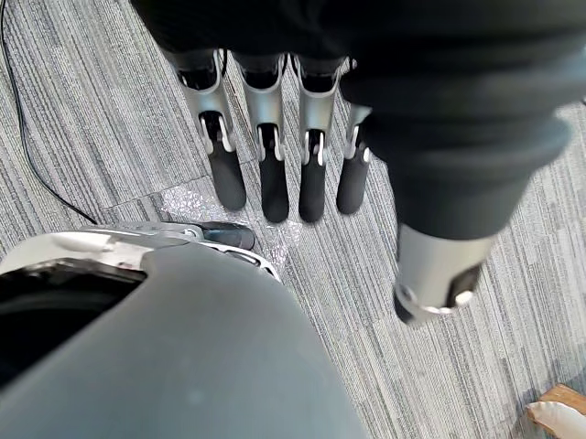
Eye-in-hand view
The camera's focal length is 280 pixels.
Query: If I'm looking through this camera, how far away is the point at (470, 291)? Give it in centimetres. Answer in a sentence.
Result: Seen from the camera, the point at (470, 291) lies at a depth of 8.0 cm.
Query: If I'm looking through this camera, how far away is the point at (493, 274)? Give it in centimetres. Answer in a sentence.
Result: Seen from the camera, the point at (493, 274) lies at a depth of 84.6 cm.
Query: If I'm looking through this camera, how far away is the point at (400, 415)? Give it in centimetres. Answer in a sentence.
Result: Seen from the camera, the point at (400, 415) lies at a depth of 82.3 cm.
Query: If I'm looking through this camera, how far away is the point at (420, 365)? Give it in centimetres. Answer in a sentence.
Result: Seen from the camera, the point at (420, 365) lies at a depth of 81.9 cm.
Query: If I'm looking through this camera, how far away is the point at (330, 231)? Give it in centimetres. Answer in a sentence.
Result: Seen from the camera, the point at (330, 231) lies at a depth of 68.6 cm.
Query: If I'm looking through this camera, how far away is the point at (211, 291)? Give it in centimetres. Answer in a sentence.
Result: Seen from the camera, the point at (211, 291) lies at a depth of 12.1 cm.
